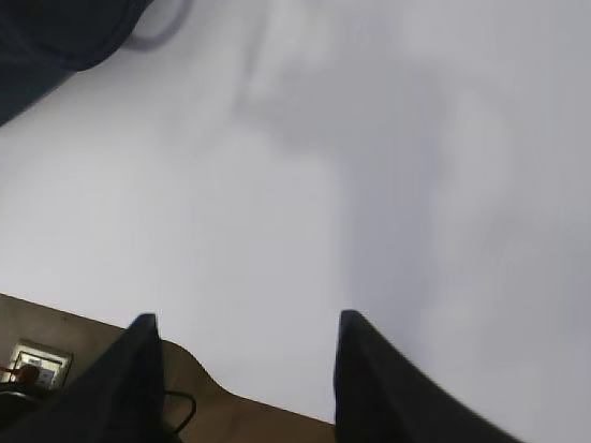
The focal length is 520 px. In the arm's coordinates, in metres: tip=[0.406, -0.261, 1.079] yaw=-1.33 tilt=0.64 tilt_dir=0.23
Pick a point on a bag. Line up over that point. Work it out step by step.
Bag: pixel (3, 48)
Where the gripper would land: (237, 351)
Gap right in the picture ≈ -0.175 m
Gap up in the picture ≈ 0.225 m
Picture right, in the arm's axes = (cos(yaw), sin(yaw)) = (cos(-1.33), sin(-1.33)) = (0.238, -0.971)
Picture up, in the arm's axes = (-sin(yaw), cos(yaw)) = (0.971, 0.238)
Move = gap right × picture right + gap up × picture up = -0.175 × (0.238, -0.971) + 0.225 × (0.971, 0.238) = (0.177, 0.223) m
New position = tip + move = (0.406, -0.261) + (0.177, 0.223) = (0.583, -0.038) m
Length of the move = √(0.177² + 0.223²) = 0.285 m
Lined up already (within 0.02 m)? 0.285 ≥ 0.02, so no
